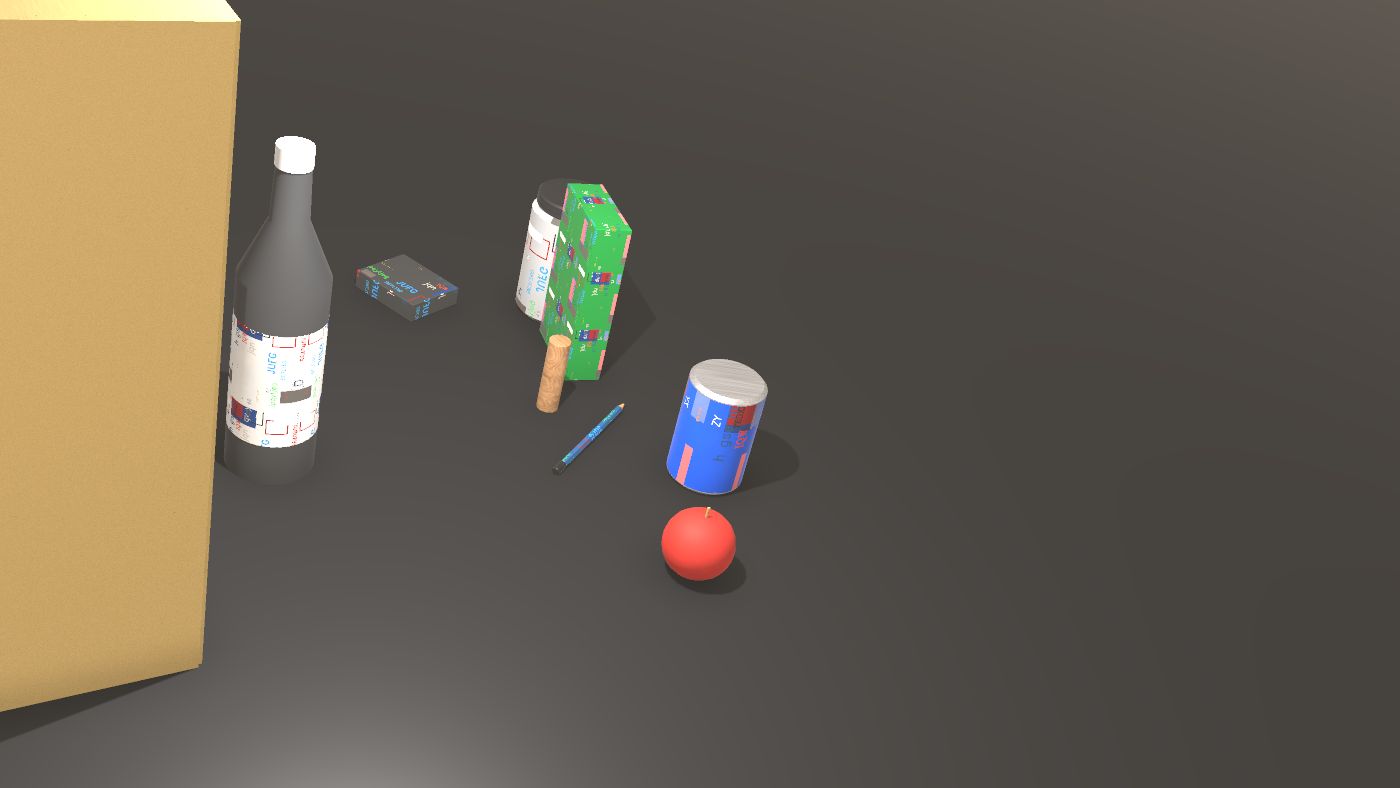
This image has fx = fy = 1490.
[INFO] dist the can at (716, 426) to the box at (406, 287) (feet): 1.3
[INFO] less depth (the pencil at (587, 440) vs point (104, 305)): point (104, 305)
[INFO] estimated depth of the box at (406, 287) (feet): 5.1
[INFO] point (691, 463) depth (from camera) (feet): 4.5
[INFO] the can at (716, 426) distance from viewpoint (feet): 4.4
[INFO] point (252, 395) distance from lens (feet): 4.0
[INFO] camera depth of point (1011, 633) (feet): 4.4
